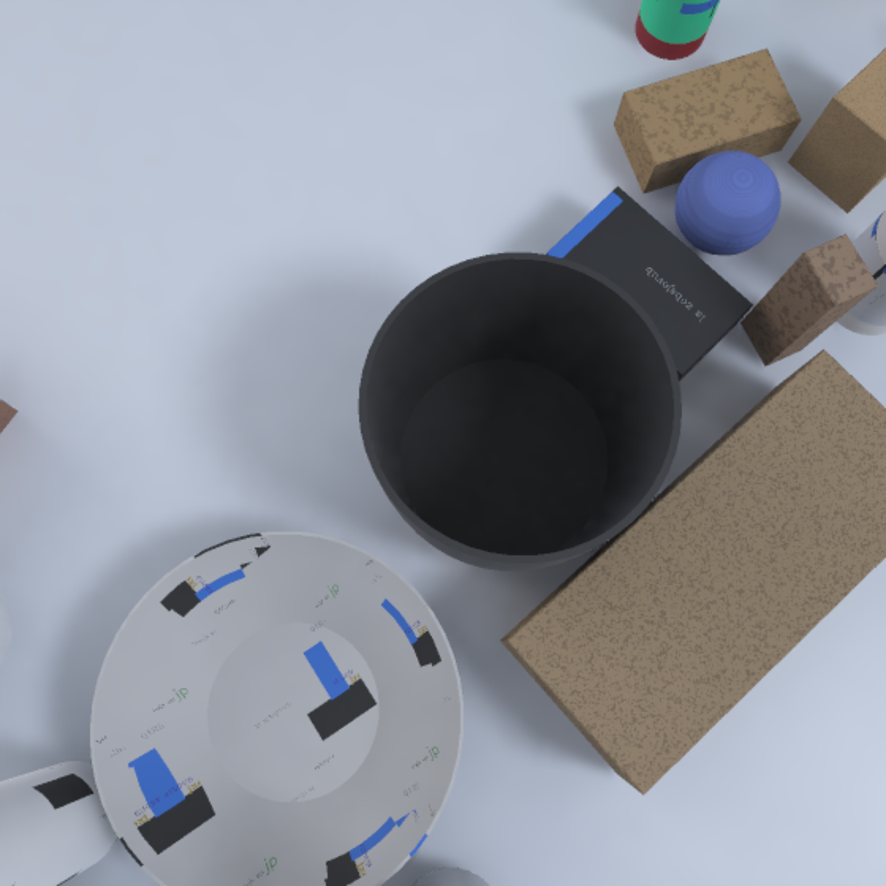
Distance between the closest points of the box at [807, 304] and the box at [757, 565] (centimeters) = 1.3
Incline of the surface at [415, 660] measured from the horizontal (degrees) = 45
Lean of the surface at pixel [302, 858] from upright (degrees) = 46
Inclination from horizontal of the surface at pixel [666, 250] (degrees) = 0
